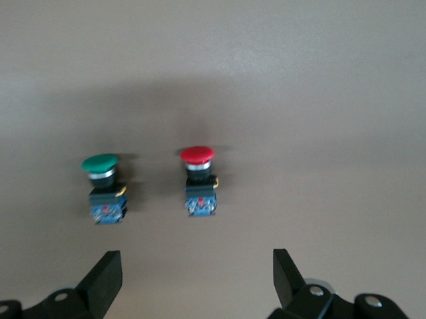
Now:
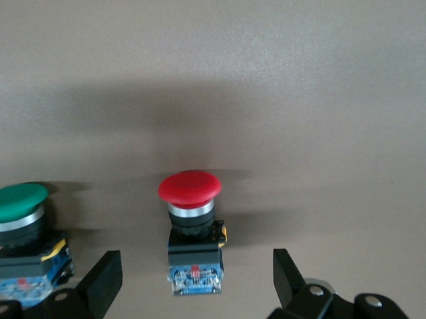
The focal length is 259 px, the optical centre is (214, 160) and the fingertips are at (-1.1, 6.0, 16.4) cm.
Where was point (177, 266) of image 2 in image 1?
[190, 198]
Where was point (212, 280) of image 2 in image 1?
[210, 206]
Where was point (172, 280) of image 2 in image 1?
[188, 207]
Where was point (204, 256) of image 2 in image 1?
[205, 192]
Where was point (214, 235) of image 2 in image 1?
[211, 182]
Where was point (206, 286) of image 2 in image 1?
[207, 211]
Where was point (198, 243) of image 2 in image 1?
[202, 185]
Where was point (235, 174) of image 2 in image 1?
[224, 148]
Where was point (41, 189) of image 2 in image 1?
[113, 157]
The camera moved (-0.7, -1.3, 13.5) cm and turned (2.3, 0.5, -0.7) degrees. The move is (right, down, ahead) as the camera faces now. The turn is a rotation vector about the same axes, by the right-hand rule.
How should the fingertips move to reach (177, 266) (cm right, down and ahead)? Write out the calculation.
Same point in image 1: (190, 198)
Lens distortion: small
Corrected for the turn = (190, 198) rotated by (-2.3, -0.5, 0.7) degrees = (187, 208)
Shift in y = 208 − 266 = -58 px
Pixels from centre = 208 − 160 = 48 px
Depth = (focal length × move down − pixels from centre × move ahead) ÷ shift = (259 × (-1.3) − 48 × 13.5) ÷ (-58) = (-336.7 − 648) ÷ (-58) = -984.7 ÷ (-58) = 17.0 cm
Right of the camera ≈ -2.5 cm
Down from the camera ≈ 7.1 cm
From the fingertips = (right, down, depth) − fingertips = (-2.5, 7.1, 17.0) − (-1.1, 6.0, 16.4) = (-1.4, 1.1, 0.6) cm
Would closing now pinch that exact spot? maybe
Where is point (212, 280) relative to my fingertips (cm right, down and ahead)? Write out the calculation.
Same point in image 1: (210, 206)
Lens distortion: small
Corrected for the turn = (210, 206) rotated by (-2.3, -0.5, 0.7) degrees = (207, 217)
Shift in y = 217 − 280 = -63 px
Pixels from centre = 217 − 160 = 57 px
Depth = (focal length × move down − pixels from centre × move ahead) ÷ shift = (259 × (-1.3) − 57 × 13.5) ÷ (-63) = (-336.7 − 769.5) ÷ (-63) = -1106.2 ÷ (-63) = 17.6 cm
Right of the camera = (x − centre x) × depth ÷ focal length = (212 − 214) × 17.6 ÷ 259 = -0.1 cm
Down from the camera = (y − centre y) × depth ÷ focal length = (280 − 160) × 17.6 ÷ 259 = 8.2 cm
From the fingertips = (right, down, depth) − fingertips = (-0.1, 8.2, 17.6) − (-1.1, 6.0, 16.4) = (1.0, 2.2, 1.2) cm
Would closing now pinch that exact spot? no
